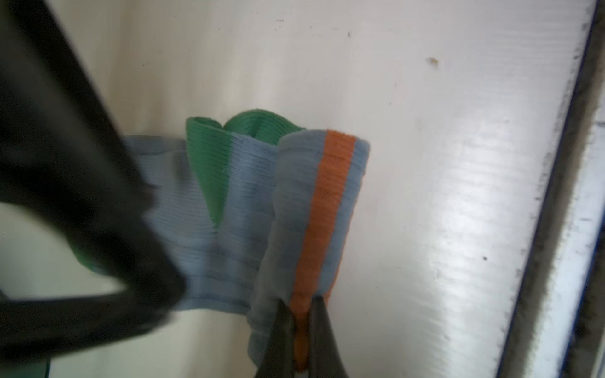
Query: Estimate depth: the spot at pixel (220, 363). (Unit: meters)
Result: 0.128
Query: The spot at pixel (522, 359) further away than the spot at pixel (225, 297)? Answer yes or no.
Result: no
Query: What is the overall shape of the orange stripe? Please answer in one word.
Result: Rectangular
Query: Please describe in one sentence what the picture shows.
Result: A folded piece of ribbed grey-blue fabric resembling a sock, with green sections and an orange stripe, lies on a white surface beside the dark parts of a gripper.
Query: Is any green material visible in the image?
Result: Yes, green material is visible.
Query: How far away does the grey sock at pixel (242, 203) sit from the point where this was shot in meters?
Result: 0.110
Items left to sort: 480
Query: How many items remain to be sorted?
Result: 480 items
